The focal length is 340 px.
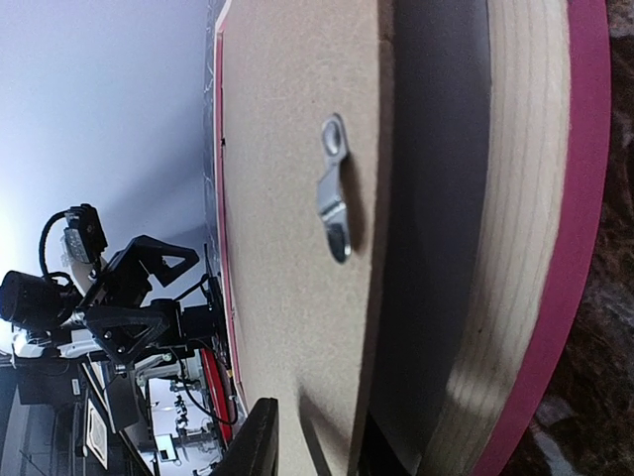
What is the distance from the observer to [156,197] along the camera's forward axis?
0.68 meters

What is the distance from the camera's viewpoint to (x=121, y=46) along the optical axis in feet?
1.68

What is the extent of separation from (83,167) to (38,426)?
449.9 centimetres

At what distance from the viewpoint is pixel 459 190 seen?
65mm

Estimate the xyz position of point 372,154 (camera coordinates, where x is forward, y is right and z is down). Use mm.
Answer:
(54, 11, -14)

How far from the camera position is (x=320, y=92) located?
7.5cm

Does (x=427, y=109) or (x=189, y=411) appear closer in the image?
(x=427, y=109)

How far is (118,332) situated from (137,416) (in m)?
1.01

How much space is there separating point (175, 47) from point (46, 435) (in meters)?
4.85

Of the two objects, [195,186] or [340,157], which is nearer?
[340,157]

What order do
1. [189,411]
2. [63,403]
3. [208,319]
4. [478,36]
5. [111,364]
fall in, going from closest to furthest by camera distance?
[478,36] → [208,319] → [63,403] → [111,364] → [189,411]

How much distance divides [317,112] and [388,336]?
6.4cm

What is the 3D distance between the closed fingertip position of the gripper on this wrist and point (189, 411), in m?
4.11

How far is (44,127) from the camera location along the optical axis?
514 millimetres

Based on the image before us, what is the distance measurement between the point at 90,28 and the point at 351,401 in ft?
2.40

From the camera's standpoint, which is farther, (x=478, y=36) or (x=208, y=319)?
(x=208, y=319)

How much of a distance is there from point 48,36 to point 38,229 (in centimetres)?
41.4

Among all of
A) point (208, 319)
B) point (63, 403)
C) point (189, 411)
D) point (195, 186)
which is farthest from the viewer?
point (189, 411)

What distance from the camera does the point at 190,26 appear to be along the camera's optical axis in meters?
0.54

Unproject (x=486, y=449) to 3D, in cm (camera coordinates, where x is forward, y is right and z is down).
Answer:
(5.5, 3.8, 4.4)

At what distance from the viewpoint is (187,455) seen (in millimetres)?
2956

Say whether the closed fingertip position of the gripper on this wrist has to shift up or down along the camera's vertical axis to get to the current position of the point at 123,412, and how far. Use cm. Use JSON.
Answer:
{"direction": "down", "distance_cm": 55.0}

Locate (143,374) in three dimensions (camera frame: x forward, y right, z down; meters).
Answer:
(1.313, -0.737, 0.605)

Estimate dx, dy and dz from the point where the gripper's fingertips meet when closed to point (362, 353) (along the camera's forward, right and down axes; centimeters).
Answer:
(-3.1, 1.0, -3.0)

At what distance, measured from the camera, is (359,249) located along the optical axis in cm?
6.1

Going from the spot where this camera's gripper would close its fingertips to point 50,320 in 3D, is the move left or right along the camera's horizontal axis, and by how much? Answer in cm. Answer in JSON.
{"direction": "left", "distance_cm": 28.5}

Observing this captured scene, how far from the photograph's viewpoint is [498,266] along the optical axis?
0.05 meters
